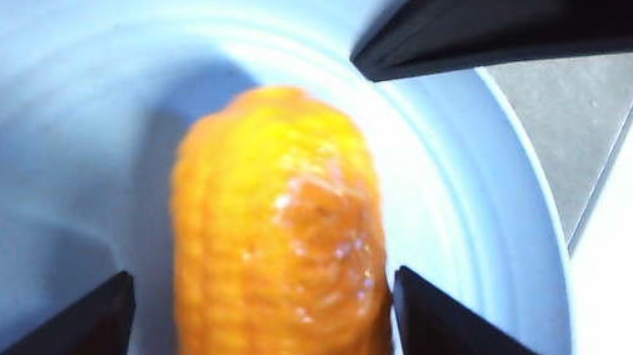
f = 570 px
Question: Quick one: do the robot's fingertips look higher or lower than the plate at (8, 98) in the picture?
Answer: The robot's fingertips are lower in the picture.

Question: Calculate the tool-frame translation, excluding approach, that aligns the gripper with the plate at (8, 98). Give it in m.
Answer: The in-plane displacement from the gripper axis to the plate at (8, 98) amounts to 0.056 metres to the left and 0.038 metres up.

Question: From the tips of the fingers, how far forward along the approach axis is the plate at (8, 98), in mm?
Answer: 14 millimetres more.

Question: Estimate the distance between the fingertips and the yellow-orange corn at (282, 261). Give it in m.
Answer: About 0.017 metres from the yellow-orange corn at (282, 261).

